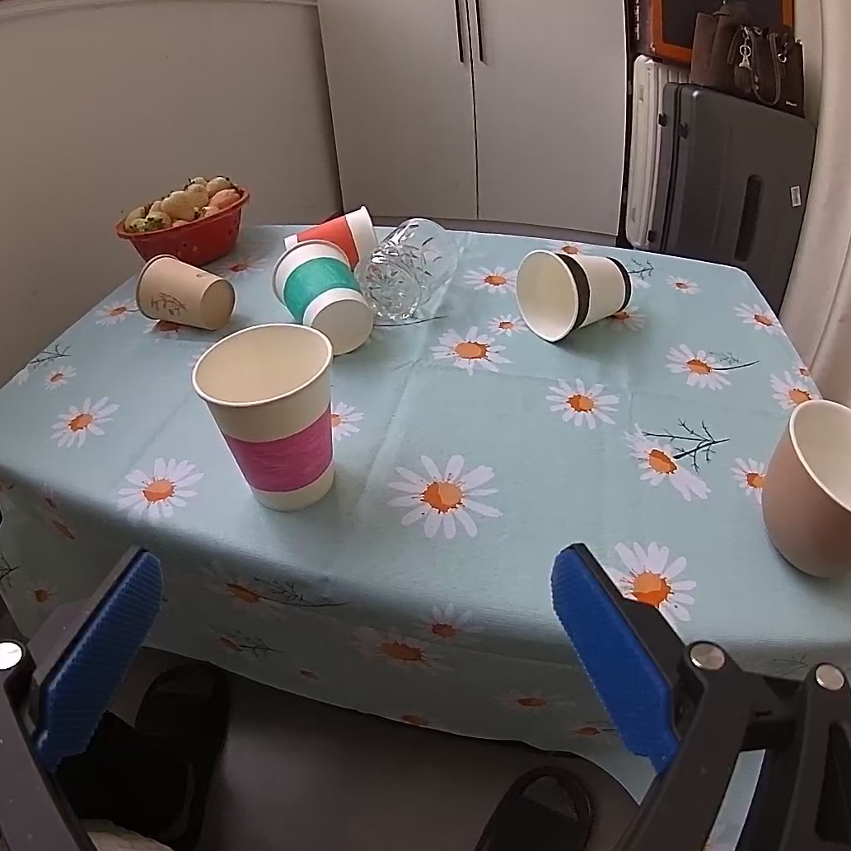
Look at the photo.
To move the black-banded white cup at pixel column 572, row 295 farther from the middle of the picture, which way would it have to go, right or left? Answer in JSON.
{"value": "right"}
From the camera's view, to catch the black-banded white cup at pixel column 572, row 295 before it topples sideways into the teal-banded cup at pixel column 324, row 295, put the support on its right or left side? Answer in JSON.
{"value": "left"}
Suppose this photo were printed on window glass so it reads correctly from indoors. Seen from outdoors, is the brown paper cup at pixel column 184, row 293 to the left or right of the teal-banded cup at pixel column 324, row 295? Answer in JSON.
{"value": "right"}
